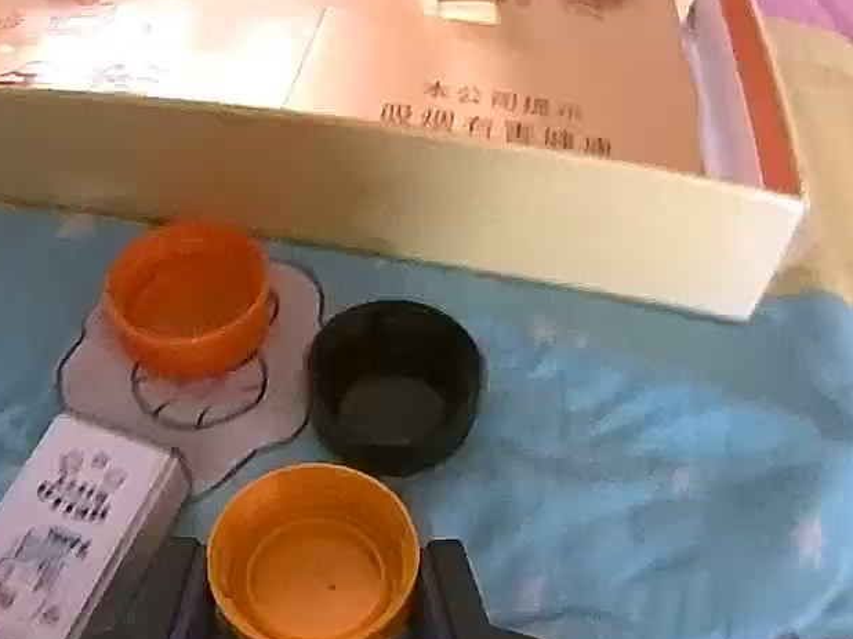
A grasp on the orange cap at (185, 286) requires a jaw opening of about 3.1 cm.
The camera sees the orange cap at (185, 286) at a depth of 16.0 cm.
